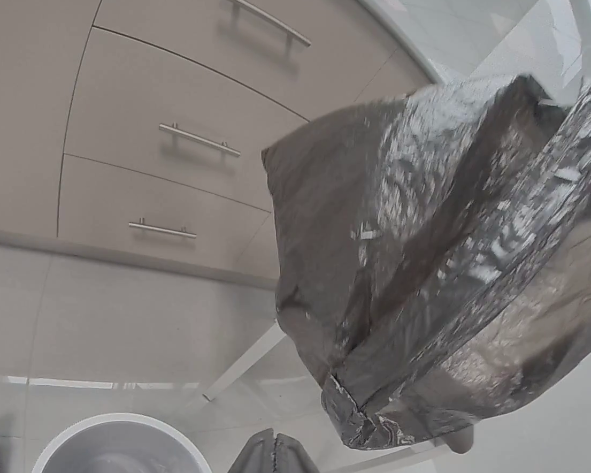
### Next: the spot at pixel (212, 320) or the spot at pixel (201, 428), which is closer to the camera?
the spot at pixel (201, 428)

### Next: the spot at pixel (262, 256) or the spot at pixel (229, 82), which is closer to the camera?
the spot at pixel (229, 82)

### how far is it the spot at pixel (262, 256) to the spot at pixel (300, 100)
around 424 millimetres

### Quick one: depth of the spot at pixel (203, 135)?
around 482 millimetres

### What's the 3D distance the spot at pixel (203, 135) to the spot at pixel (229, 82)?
around 104 millimetres

